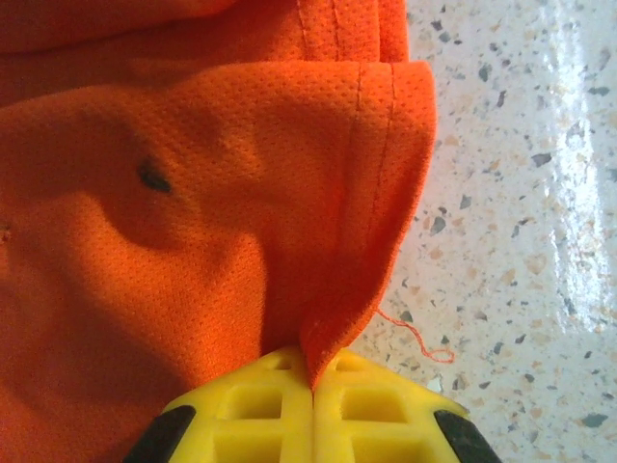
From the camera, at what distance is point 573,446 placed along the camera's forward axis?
88 millimetres

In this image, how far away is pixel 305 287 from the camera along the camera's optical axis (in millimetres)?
90

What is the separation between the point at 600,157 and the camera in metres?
0.076

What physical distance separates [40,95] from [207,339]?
0.237ft

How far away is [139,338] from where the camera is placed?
91mm

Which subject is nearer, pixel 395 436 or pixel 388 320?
pixel 395 436

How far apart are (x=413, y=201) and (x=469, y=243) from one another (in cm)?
1.8

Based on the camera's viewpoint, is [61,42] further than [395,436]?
Yes

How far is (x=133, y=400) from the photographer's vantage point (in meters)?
0.100

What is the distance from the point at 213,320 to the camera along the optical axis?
3.58 inches

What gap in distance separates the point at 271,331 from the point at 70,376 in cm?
5.9

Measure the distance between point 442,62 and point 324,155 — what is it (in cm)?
3.2

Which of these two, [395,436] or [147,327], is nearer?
[395,436]

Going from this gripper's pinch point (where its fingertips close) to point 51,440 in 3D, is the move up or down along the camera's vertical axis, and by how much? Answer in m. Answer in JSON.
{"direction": "down", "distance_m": 0.026}

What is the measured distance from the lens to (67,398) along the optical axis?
0.104 metres

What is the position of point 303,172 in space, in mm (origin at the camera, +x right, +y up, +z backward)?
(-1, 13, -81)

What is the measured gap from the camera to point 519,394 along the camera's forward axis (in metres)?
0.088

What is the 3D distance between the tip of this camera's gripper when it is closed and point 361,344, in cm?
1.3

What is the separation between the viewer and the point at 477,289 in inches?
3.37

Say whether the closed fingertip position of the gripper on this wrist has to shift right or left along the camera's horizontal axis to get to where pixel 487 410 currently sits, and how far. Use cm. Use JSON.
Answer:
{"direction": "right", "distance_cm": 4.2}

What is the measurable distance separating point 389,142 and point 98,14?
71mm

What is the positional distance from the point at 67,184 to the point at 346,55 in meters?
0.073

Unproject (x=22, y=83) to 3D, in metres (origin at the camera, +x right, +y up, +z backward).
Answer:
(-0.070, 0.036, -0.091)

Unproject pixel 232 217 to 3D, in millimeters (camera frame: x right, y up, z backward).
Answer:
(-18, 3, -87)

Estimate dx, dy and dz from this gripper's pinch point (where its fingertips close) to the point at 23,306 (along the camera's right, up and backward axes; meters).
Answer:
(-0.078, 0.014, -0.007)
